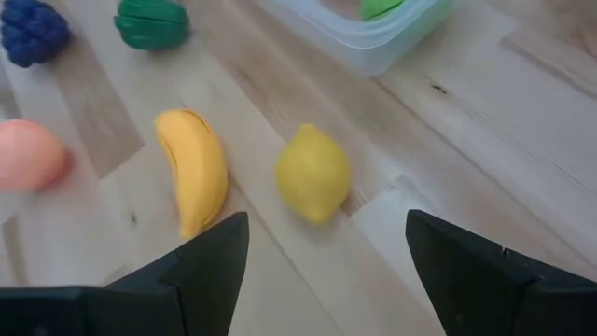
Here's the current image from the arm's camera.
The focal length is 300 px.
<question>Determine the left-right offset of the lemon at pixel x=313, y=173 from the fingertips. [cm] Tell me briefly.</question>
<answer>Probably 0.3 cm to the left.</answer>
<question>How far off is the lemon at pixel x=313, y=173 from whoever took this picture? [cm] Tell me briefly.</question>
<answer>Somewhere near 16.0 cm.</answer>
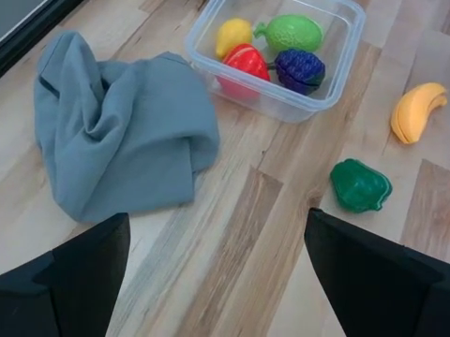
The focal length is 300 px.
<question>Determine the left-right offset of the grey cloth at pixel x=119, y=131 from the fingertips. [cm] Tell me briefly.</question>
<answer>Probably 7.2 cm to the left.</answer>
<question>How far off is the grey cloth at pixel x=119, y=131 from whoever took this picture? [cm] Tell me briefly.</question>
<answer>Somewhere near 27.2 cm.</answer>
